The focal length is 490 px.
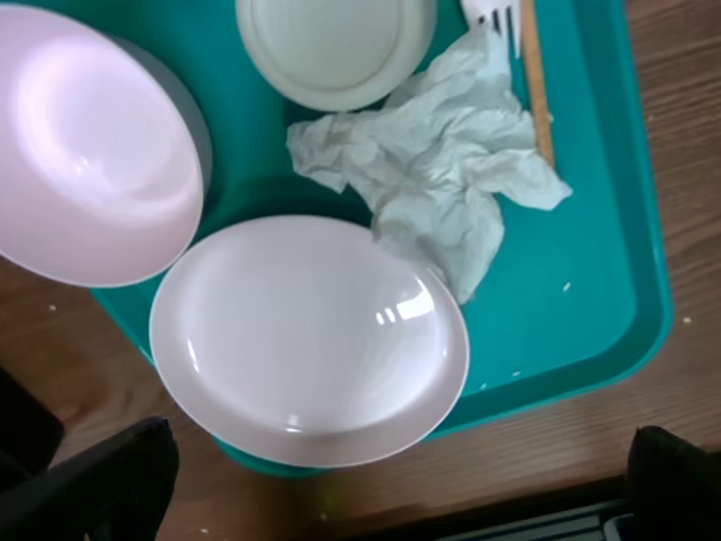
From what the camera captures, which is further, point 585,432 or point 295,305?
point 585,432

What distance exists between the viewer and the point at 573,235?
0.26 m

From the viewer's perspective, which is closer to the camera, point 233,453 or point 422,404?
point 422,404

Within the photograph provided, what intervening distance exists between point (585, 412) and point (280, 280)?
0.750 feet

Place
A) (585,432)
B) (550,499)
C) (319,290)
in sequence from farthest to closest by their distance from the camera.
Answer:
(550,499)
(585,432)
(319,290)

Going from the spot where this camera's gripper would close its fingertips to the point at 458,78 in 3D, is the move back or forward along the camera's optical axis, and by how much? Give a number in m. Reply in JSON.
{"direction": "forward", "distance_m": 0.117}

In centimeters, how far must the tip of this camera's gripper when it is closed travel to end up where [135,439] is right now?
4.7

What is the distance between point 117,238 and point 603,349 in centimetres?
29.0

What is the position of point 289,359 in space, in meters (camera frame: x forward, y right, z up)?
(0.316, -0.044, -0.057)

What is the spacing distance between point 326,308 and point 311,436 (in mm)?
103

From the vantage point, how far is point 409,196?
0.748ft

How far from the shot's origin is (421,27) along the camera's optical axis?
0.21 meters

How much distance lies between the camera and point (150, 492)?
0.09m

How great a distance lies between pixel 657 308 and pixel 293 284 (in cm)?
21.3

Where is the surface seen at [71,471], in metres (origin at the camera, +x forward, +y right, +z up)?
(0.073, -0.041, -0.029)

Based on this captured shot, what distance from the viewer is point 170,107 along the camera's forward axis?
0.20m

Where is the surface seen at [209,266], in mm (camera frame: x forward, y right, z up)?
(282, -84, 2)

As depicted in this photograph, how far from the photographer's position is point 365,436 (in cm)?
33.1

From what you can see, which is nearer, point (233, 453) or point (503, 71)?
point (503, 71)

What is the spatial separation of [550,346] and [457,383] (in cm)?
6.5

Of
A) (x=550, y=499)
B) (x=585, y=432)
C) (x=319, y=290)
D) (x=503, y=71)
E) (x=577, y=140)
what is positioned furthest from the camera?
(x=550, y=499)

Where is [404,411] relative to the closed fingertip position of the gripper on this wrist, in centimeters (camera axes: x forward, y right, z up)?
(22.9, 2.2, -6.0)

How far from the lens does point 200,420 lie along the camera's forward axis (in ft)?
1.05

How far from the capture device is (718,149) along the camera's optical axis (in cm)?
23.6

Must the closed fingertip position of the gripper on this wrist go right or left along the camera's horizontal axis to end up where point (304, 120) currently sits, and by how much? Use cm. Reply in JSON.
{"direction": "left", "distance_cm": 3.5}

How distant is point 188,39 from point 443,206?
0.469ft

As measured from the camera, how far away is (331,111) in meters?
0.24
